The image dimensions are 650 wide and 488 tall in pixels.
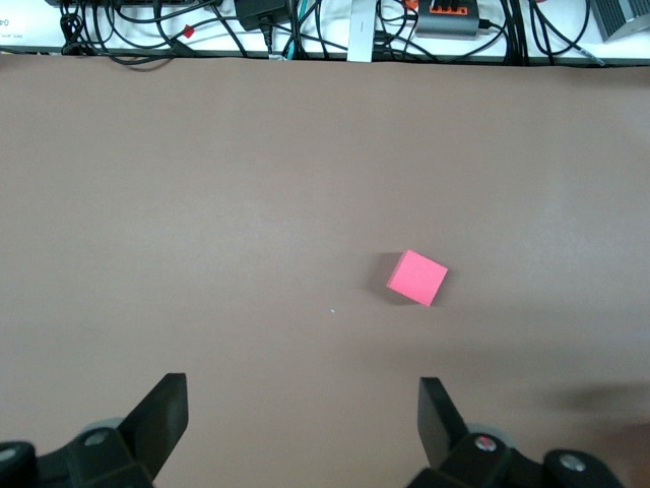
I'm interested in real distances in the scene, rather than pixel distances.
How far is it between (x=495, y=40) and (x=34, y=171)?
2.510 feet

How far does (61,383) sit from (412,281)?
22.40 inches

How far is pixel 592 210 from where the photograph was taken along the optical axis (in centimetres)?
59.1

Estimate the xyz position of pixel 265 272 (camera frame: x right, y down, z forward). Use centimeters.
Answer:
(-9.7, 3.8, 61.1)

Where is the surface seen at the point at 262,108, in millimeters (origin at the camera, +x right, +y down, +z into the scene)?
(-104, -222, 623)

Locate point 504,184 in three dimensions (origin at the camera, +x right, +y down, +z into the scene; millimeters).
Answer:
(269, -98, 600)

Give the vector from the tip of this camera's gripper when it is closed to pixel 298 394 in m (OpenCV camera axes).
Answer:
(-0.036, 0.162, 0.436)

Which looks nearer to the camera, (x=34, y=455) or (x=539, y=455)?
(x=34, y=455)

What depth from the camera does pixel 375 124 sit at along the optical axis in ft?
2.013

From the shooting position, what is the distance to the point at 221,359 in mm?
608

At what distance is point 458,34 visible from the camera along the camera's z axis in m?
0.604

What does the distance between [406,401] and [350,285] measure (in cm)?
19.4

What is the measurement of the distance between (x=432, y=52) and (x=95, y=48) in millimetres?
543

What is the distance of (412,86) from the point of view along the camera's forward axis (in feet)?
2.013

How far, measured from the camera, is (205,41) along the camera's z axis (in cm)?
62.9

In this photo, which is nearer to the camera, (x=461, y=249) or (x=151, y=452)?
(x=151, y=452)

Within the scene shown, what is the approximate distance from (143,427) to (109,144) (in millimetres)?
635

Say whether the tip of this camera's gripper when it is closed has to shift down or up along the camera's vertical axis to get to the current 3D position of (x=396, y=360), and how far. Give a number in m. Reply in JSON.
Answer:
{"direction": "down", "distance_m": 0.107}

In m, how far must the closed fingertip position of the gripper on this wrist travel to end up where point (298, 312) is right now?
0.445

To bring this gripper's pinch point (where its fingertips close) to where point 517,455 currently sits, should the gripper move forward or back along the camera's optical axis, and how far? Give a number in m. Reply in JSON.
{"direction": "back", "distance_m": 0.059}

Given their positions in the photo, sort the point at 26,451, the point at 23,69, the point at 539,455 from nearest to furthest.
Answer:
the point at 26,451
the point at 539,455
the point at 23,69

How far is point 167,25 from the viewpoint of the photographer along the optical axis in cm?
63.4

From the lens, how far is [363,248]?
1.987 feet

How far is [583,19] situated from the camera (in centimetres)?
60.2

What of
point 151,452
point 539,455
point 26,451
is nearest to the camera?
point 26,451

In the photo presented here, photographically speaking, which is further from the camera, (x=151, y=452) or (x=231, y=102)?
(x=231, y=102)

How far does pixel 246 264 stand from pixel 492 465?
1.784 feet
